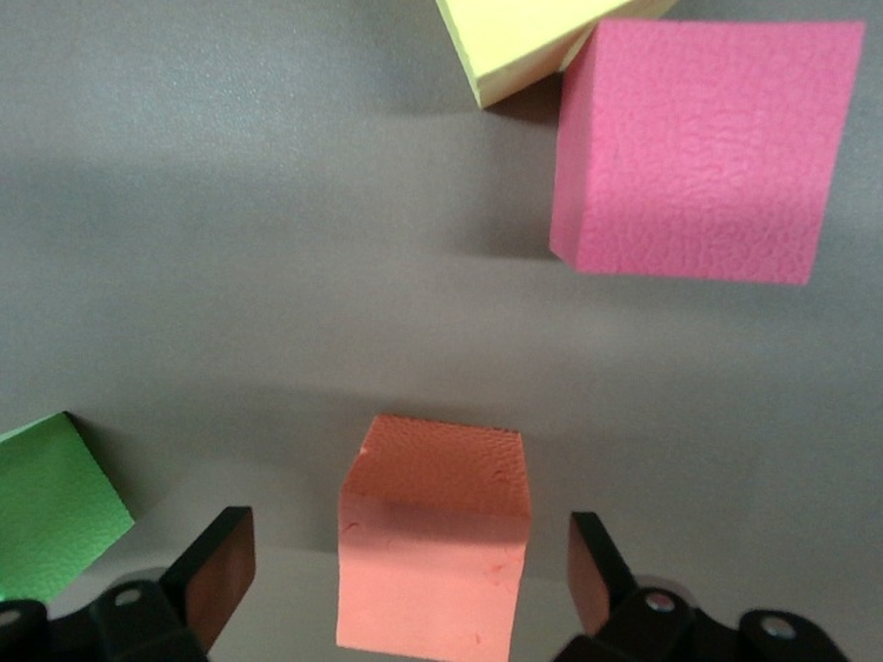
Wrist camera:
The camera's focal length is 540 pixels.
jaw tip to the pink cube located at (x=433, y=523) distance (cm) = 0.8
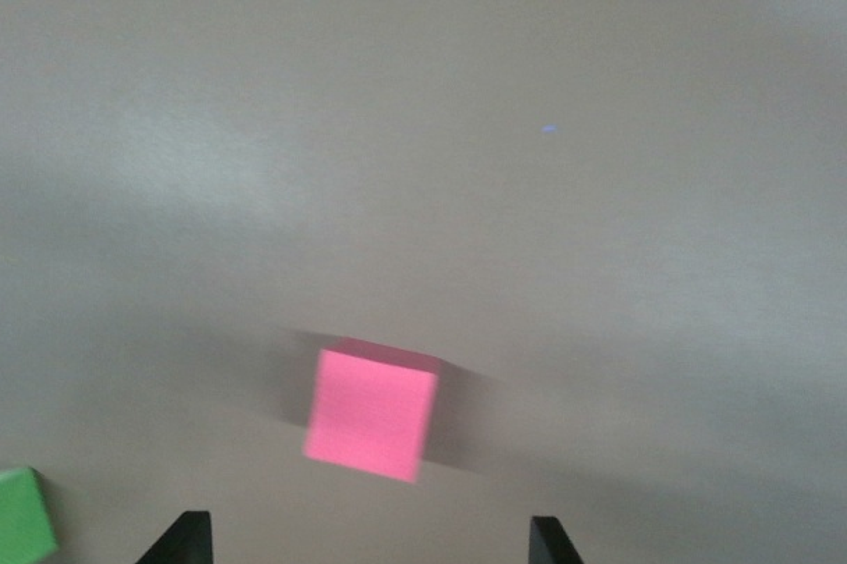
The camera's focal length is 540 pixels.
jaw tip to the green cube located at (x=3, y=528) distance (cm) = 31.3
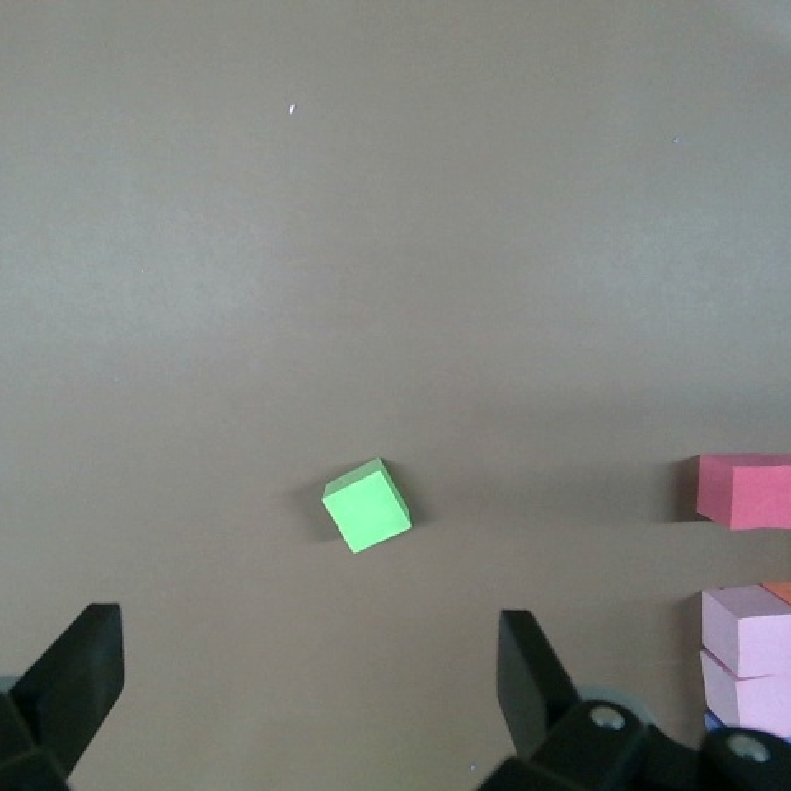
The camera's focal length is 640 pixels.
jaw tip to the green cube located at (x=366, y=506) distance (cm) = 41.3
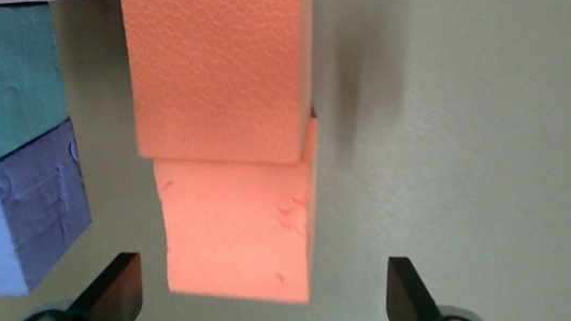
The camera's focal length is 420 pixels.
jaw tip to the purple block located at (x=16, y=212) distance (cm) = 11.0
